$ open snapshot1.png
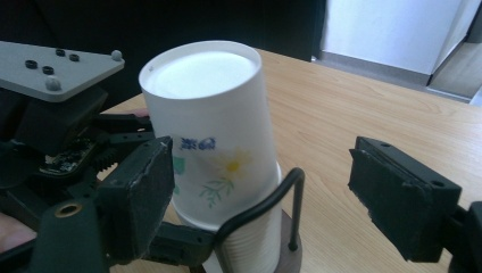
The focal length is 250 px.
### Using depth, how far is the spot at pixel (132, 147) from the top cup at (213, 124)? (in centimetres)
10.4 cm.

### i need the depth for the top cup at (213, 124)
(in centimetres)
9.8 cm.

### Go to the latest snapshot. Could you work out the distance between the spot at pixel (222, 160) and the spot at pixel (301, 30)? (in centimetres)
150.4 cm.

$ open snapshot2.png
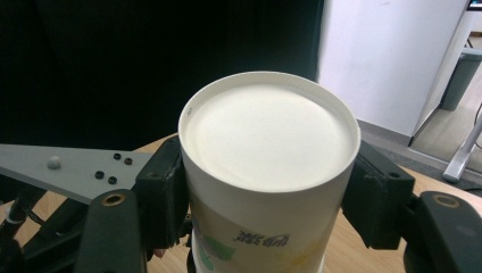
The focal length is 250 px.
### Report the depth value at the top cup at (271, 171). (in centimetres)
6.9 cm.

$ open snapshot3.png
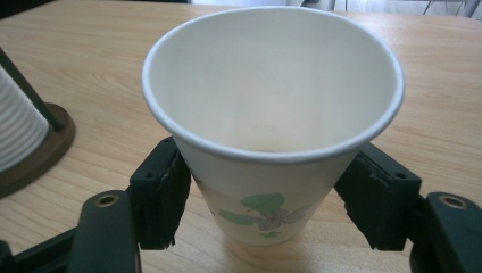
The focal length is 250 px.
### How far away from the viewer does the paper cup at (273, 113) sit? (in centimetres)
10.9 cm.

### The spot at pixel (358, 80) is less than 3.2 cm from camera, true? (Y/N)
N.

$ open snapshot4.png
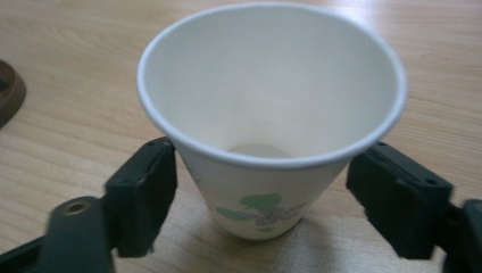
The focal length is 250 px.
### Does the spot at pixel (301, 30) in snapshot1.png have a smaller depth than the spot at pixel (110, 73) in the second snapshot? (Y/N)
N.

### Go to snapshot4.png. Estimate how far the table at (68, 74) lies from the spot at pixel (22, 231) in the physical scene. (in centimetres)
13.1 cm.

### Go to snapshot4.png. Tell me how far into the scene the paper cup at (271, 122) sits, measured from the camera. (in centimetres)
11.3 cm.

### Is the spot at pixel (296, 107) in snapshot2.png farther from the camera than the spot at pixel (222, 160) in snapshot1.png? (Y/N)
N.

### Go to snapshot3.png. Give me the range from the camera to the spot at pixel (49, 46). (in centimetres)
37.5 cm.

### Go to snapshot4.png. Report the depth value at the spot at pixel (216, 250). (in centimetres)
11.4 cm.

